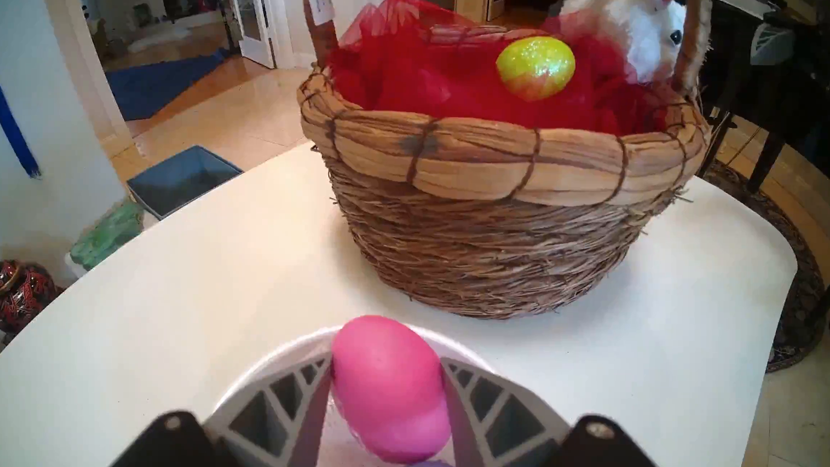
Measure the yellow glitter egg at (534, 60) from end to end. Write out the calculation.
Real span ≈ 3.4 cm
Opposite edges: (528, 37), (545, 98)
Span in pixels = √((545 − 528)² + (98 − 37)²) = 63 px
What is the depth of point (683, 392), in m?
0.18
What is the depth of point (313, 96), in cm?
17.8
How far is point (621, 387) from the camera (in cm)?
18.8
